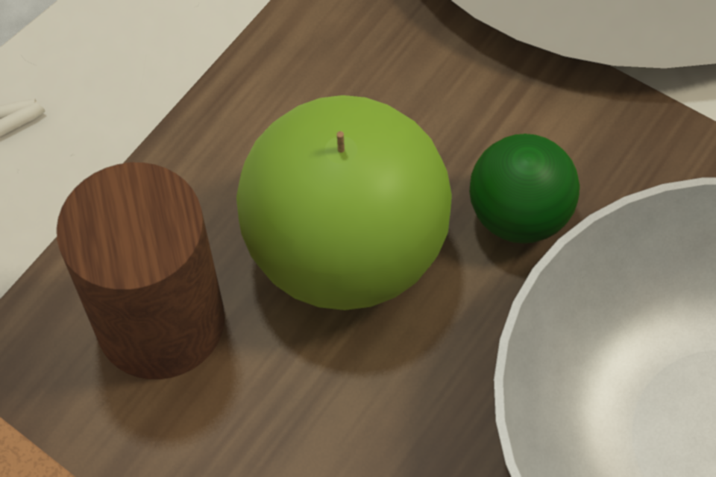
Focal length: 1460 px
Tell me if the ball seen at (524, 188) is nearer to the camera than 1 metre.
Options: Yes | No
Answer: Yes
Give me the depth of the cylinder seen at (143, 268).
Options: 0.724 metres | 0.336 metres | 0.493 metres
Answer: 0.493 metres
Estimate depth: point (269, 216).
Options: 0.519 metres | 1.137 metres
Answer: 0.519 metres
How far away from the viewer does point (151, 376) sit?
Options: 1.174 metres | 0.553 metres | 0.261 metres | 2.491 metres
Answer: 0.553 metres
